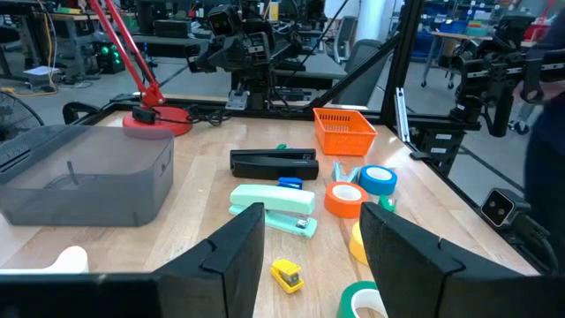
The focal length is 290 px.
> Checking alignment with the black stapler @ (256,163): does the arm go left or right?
Left
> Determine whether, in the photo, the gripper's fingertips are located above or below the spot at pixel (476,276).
Above
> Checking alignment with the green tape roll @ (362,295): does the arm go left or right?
Right
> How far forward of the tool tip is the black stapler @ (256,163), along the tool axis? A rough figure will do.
35 centimeters
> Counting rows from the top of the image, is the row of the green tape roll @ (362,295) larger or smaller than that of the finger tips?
Larger
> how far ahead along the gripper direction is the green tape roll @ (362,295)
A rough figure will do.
12 centimeters
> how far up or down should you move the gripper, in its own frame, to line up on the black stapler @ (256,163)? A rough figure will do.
11 centimeters down
